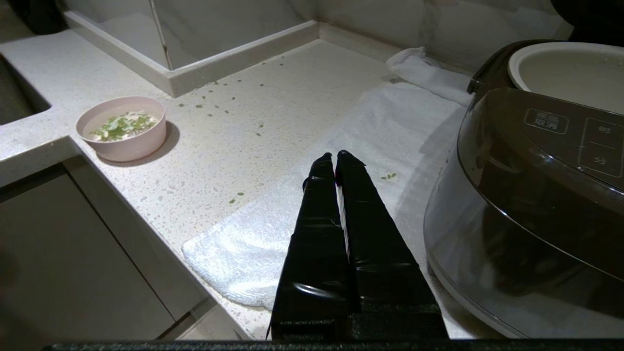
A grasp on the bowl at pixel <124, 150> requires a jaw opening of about 120 millimeters.
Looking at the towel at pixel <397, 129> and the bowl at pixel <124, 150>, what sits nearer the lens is the bowl.
